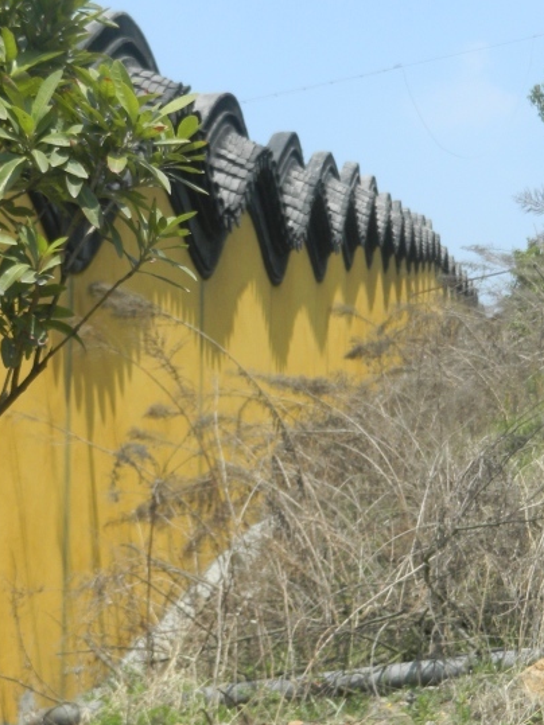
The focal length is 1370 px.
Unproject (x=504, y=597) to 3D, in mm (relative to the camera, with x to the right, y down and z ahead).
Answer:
(988, 1002, 5807)

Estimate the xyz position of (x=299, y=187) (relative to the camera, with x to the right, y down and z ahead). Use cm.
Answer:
(23, -146, 1161)

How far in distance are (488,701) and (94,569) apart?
2.20 metres

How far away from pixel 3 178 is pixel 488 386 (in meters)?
7.19

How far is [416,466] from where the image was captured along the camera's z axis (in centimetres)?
646

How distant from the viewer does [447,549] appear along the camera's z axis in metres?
5.83

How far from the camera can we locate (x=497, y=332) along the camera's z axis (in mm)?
11963

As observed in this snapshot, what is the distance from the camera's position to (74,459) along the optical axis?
633 centimetres

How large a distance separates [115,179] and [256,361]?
6.86 meters

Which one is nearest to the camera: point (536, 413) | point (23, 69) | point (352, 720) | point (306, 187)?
point (23, 69)

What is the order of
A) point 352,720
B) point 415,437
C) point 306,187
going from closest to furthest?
1. point 352,720
2. point 415,437
3. point 306,187

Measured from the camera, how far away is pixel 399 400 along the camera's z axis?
29.5ft

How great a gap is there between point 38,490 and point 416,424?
106 inches

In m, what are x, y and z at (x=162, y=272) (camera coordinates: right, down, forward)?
(-0.62, -0.51, 7.77)

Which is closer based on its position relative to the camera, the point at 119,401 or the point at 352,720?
the point at 352,720

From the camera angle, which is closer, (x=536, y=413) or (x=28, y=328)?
(x=28, y=328)

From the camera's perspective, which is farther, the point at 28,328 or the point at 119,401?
the point at 119,401

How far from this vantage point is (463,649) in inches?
224

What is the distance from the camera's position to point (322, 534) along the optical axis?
20.2ft

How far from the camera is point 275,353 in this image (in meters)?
10.7

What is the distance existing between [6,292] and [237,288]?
6.69 m

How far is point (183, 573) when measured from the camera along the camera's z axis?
619cm

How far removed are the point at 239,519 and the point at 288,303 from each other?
4899mm
